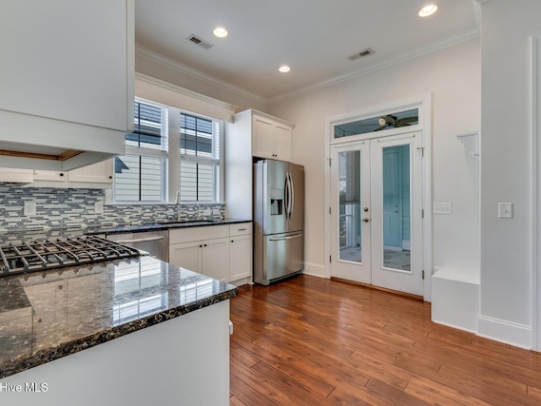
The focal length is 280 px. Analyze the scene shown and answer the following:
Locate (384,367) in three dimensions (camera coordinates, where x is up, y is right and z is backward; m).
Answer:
(-1.14, 0.79, -1.95)

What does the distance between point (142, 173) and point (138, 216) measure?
1.74 ft

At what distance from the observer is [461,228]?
3053mm

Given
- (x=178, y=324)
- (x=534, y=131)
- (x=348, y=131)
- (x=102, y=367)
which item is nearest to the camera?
(x=102, y=367)

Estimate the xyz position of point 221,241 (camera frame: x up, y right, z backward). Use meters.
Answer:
(-0.47, -0.61, -3.43)

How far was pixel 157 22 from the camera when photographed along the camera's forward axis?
2736 millimetres

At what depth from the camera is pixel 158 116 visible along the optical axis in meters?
3.54

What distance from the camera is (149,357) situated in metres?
0.76

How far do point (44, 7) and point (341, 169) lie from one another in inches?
147

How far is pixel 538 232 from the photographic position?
85.6 inches

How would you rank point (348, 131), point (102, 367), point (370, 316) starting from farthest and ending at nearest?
1. point (348, 131)
2. point (370, 316)
3. point (102, 367)

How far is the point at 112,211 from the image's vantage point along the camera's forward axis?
3.06m

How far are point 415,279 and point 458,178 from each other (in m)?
1.25

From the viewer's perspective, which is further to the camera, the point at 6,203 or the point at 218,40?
the point at 218,40

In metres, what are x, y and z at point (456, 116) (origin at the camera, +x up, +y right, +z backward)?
(0.94, 2.02, -3.10)

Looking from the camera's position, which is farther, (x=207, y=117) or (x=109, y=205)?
(x=207, y=117)

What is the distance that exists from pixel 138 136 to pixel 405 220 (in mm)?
3415

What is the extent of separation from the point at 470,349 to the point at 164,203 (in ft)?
11.1

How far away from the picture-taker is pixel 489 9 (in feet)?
7.78

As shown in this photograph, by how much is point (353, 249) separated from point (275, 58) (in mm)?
2720

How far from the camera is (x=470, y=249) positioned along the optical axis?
2995 millimetres

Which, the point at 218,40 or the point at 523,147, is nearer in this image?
the point at 523,147

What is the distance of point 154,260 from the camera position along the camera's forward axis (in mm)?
1347
